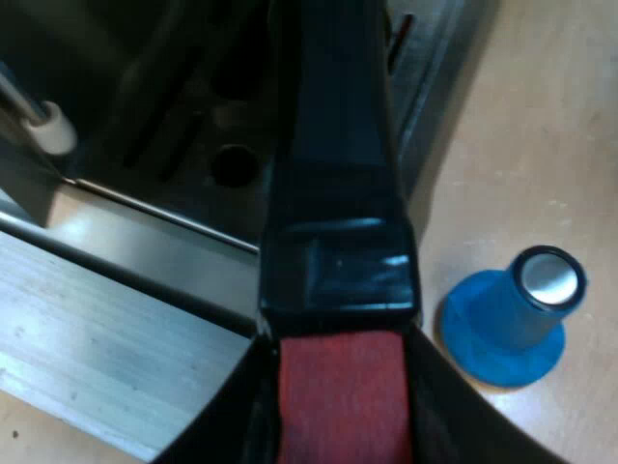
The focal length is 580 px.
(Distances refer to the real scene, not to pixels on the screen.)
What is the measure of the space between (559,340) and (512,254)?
0.154 feet

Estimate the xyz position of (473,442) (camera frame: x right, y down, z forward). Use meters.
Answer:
(0.021, 0.026, 0.077)

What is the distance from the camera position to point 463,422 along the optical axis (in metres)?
0.082

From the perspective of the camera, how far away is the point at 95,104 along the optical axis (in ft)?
0.757

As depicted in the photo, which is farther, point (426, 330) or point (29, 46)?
point (426, 330)

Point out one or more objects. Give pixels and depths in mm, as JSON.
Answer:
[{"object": "blue tamper", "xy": [507, 318], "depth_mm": 211}, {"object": "dark handle", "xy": [333, 192], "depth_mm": 100}, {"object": "wooden counter", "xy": [542, 146], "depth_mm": 298}]

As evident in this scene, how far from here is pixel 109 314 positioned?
21.2 cm

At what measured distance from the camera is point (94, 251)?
0.727 ft

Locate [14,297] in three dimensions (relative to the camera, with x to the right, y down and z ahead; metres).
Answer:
(-0.110, 0.018, 0.215)

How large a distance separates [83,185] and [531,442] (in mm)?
197

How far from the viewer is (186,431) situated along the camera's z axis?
82mm

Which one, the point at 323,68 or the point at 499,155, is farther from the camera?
the point at 499,155

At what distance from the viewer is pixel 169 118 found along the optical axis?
9.41 inches

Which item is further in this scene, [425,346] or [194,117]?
[194,117]

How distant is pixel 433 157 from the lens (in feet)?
0.796

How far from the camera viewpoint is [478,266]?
0.272m

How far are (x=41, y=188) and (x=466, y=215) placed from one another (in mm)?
186

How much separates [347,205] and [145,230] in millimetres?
142
